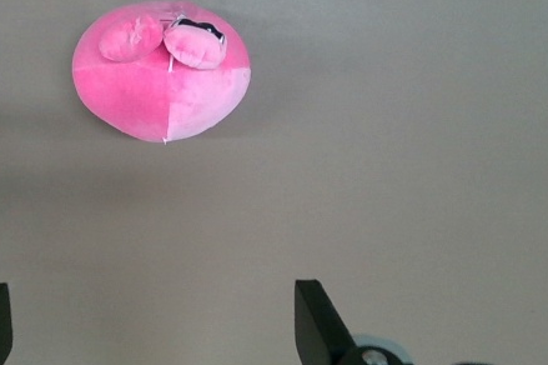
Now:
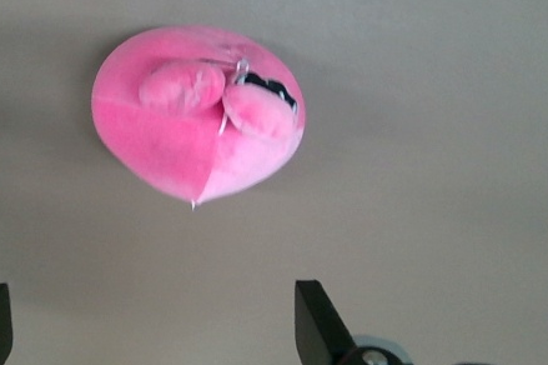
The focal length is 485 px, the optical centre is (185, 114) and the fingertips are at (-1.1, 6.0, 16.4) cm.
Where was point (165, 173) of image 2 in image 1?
[136, 116]
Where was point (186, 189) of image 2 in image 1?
[155, 127]
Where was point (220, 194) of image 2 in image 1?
[185, 128]
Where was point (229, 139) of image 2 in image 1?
[178, 74]
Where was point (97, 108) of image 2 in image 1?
[77, 77]
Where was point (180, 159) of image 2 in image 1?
[144, 100]
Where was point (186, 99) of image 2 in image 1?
[131, 40]
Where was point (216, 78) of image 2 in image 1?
[153, 22]
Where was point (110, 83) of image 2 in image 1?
[82, 54]
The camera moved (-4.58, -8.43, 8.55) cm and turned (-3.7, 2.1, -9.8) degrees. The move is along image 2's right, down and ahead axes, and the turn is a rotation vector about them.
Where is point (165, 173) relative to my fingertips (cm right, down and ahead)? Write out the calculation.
Match in image 1: (136, 116)
Lens distortion: small
Without the rotation = (136, 116) rotated by (3.7, -2.1, 9.8) degrees = (121, 75)
Disparity in y = 75 - 173 = -98 px
Pixels from centre = 75 - 114 = -39 px
Depth = (focal length * move down - pixels from centre * move ahead) / disparity = (485 * (-8.43) - (-39) * 8.55) / (-98) = (-4088.55 - (-333.45)) / (-98) = -3755.1 / (-98) = 38.3 cm
Right of the camera = (x - centre x) * depth / focal length = (165 - 185) * 38.3 / 485 = -1.6 cm
Down from the camera = (y - centre y) * depth / focal length = (173 - 114) * 38.3 / 485 = 4.7 cm
From the fingertips = (right, down, depth) - fingertips = (-1.6, 4.7, 38.3) - (-1.1, 6.0, 16.4) = (-0.5, -1.3, 21.9) cm
Would closing now pinch that exact spot? no
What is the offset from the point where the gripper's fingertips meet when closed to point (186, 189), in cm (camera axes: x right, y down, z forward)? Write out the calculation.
Match in image 1: (155, 127)
Lens distortion: small
Without the rotation = (155, 127) rotated by (3.7, -2.1, 9.8) degrees = (138, 89)
Disparity in y = 89 - 189 = -100 px
Pixels from centre = 89 - 114 = -25 px
Depth = (focal length * move down - pixels from centre * move ahead) / disparity = (485 * (-8.43) - (-25) * 8.55) / (-100) = (-4088.55 - (-213.75)) / (-100) = -3874.8 / (-100) = 38.7 cm
Right of the camera = (x - centre x) * depth / focal length = (186 - 185) * 38.7 / 485 = 0.1 cm
Down from the camera = (y - centre y) * depth / focal length = (189 - 114) * 38.7 / 485 = 6.0 cm
From the fingertips = (right, down, depth) - fingertips = (0.1, 6.0, 38.7) - (-1.1, 6.0, 16.4) = (1.2, 0.0, 22.3) cm
Would closing now pinch that exact spot? no
